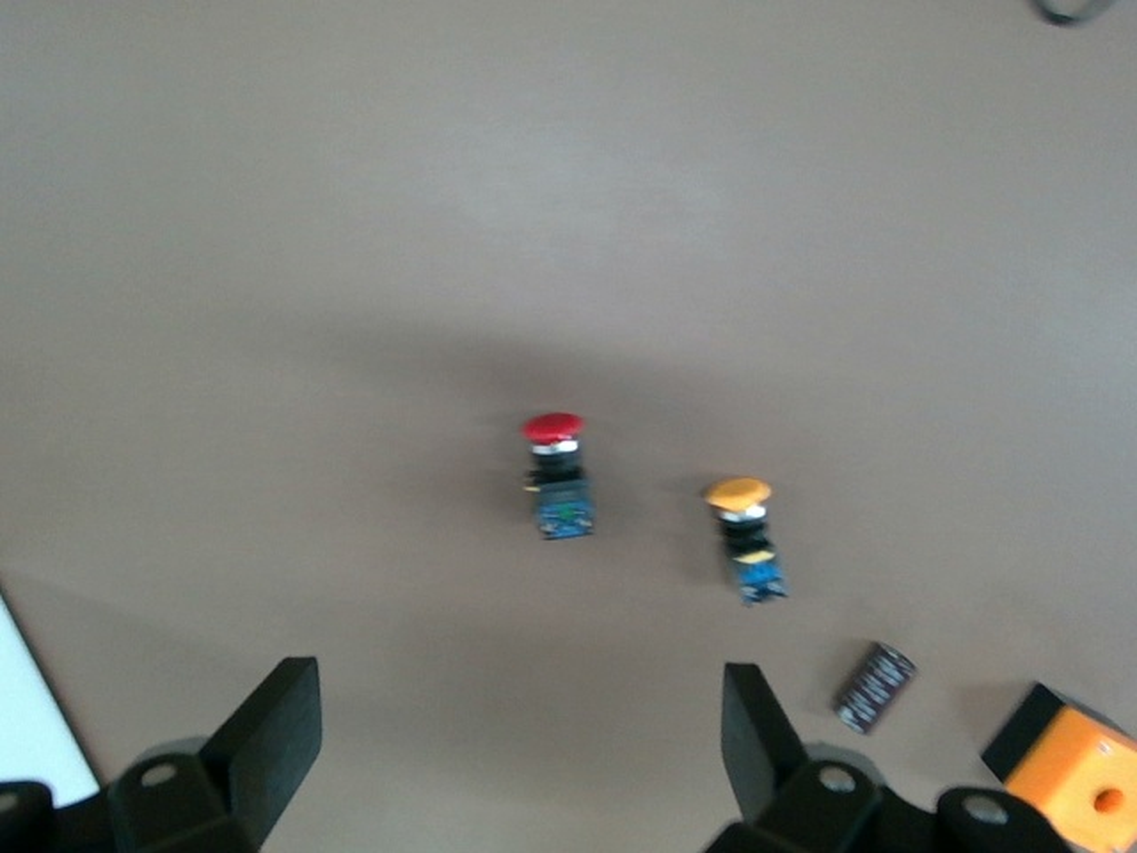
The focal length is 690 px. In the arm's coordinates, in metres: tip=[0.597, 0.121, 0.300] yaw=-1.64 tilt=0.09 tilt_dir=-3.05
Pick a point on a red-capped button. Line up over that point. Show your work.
Red-capped button: pixel (551, 427)
Going straight down, the gripper lands at: (544, 435)
Error right in the image ≈ 0.005 m
Error up in the image ≈ 0.003 m
Image right, in the arm's axes = (cos(yaw), sin(yaw)) = (cos(-1.64), sin(-1.64)) = (-0.069, -0.998)
Image up, in the arm's axes = (-sin(yaw), cos(yaw)) = (0.998, -0.069)
Move = error right × image right + error up × image up = 0.005 × (-0.069, -0.998) + 0.003 × (0.998, -0.069) = (0.003, -0.005) m
Goal = tip + move = (0.597, 0.121) + (0.003, -0.005) = (0.600, 0.116) m
Distance to move = √(0.003² + (-0.005)²) = 0.006 m
Lined up already (within 0.02 m)? 0.006 < 0.02, so yes
